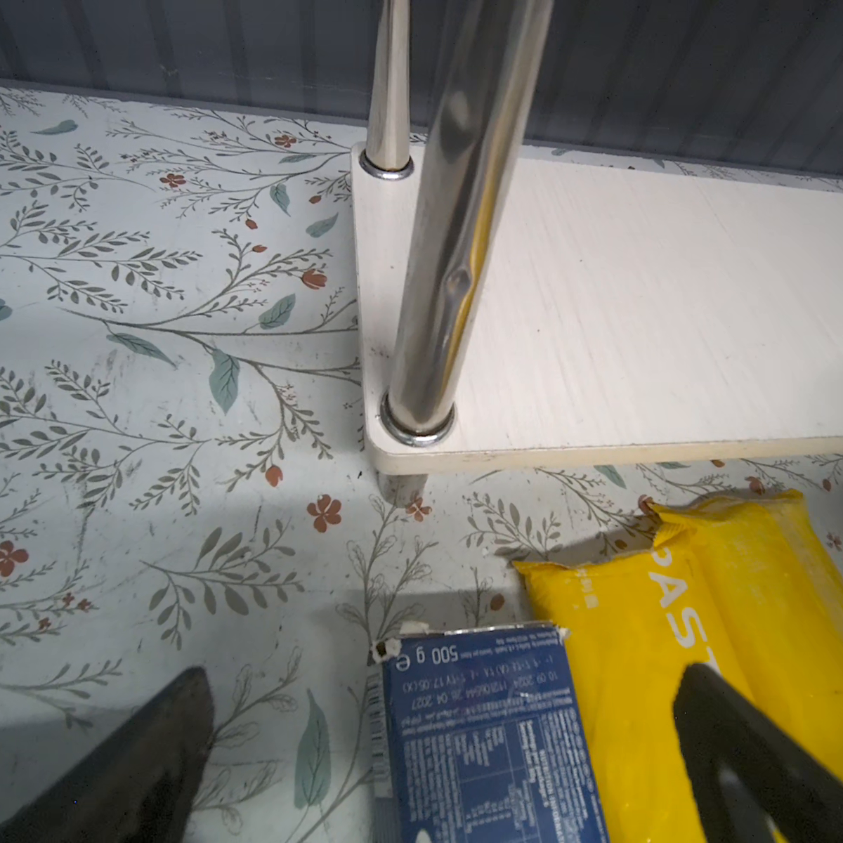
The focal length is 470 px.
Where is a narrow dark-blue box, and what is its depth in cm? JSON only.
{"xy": [482, 770], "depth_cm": 15.7}
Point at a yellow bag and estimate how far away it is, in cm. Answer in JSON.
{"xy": [735, 595], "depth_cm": 21.4}
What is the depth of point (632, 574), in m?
0.209
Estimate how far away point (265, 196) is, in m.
0.335
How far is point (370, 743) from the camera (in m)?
0.184
